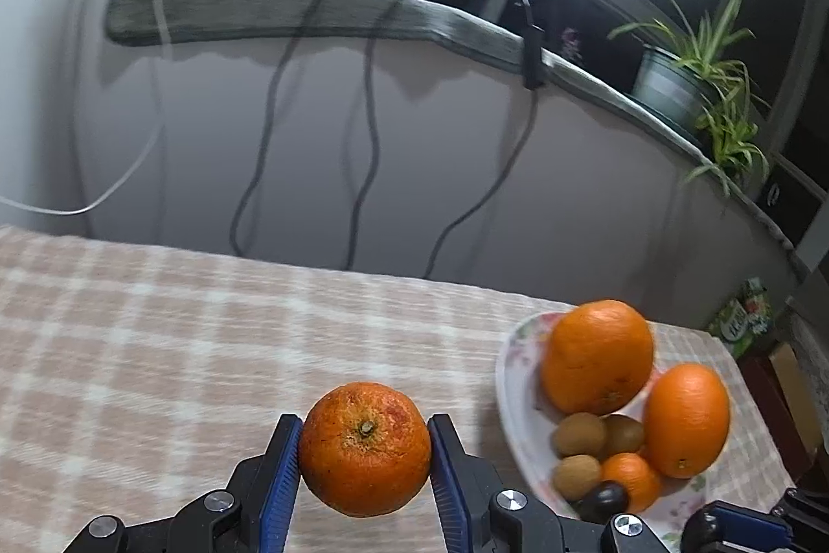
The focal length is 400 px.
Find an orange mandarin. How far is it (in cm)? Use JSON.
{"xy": [365, 458], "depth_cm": 9.7}
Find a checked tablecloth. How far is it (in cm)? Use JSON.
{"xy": [114, 378], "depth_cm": 16.9}
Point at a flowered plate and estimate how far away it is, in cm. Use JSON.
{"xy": [511, 404], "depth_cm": 19.0}
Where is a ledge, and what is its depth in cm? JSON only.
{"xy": [309, 15], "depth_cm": 27.3}
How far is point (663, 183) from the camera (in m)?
0.425
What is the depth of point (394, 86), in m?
0.338
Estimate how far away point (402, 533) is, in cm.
15.8
